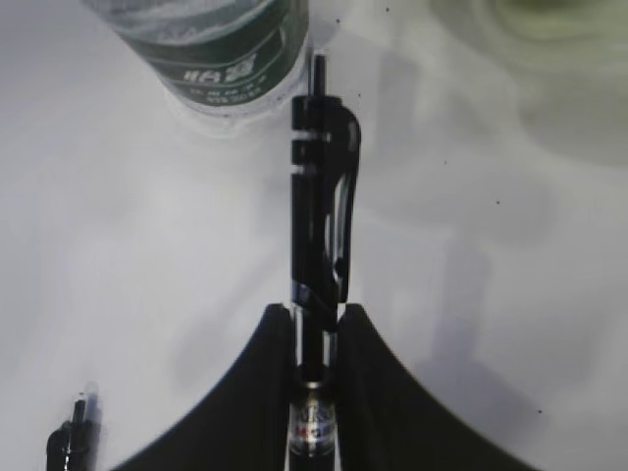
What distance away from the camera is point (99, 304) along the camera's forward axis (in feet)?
0.661

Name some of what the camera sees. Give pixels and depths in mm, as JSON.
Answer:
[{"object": "black pen", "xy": [320, 245], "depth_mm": 106}]

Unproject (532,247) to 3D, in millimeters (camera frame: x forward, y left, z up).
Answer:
(200, -89, -13)

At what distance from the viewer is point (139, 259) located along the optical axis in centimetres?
20.3

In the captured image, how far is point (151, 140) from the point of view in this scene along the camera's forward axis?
206mm

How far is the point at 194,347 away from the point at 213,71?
11.5cm

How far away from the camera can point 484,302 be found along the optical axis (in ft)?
0.652

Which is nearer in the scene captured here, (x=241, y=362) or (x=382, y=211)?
(x=241, y=362)

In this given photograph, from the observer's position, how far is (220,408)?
7.4 centimetres

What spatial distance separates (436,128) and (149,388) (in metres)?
0.160

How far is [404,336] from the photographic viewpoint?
0.651 ft

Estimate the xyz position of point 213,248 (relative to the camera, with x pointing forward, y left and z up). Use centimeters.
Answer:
(20.2, 4.3, -1.4)

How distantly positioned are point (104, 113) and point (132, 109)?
12 millimetres

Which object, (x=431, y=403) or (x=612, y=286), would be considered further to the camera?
(x=612, y=286)

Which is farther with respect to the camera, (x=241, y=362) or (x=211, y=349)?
(x=211, y=349)

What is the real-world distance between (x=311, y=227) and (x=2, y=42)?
188 millimetres

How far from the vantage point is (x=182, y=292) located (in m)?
0.201

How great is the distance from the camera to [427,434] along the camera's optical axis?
6.7 centimetres
